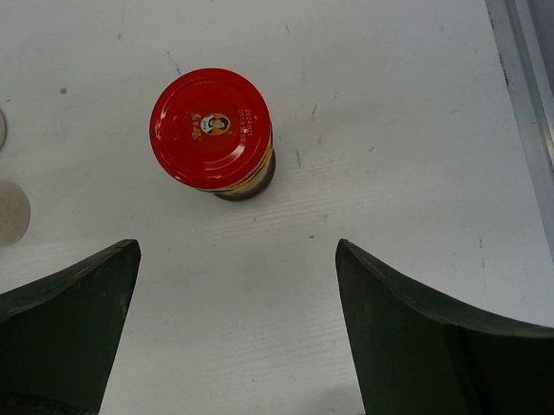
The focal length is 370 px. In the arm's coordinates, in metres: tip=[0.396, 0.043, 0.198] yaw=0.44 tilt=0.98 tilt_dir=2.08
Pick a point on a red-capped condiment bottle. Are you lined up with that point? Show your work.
Red-capped condiment bottle: at (210, 122)
Going straight down, the gripper lands at: (266, 245)
Error right in the image ≈ -0.020 m
Error up in the image ≈ 0.067 m
Image right, in the arm's axes = (cos(yaw), sin(yaw)) = (cos(0.44), sin(0.44)) = (0.905, 0.426)
Image up, in the arm's axes = (-sin(yaw), cos(yaw)) = (-0.426, 0.905)
Move = error right · image right + error up · image up = -0.020 · (0.905, 0.426) + 0.067 · (-0.426, 0.905) = (-0.047, 0.052) m
Target = tip + move = (0.396, 0.043) + (-0.047, 0.052) = (0.349, 0.095) m
Length of the move = √((-0.047)² + 0.052²) = 0.070 m
Lined up (within 0.02 m)? 0.070 ≥ 0.02, so no
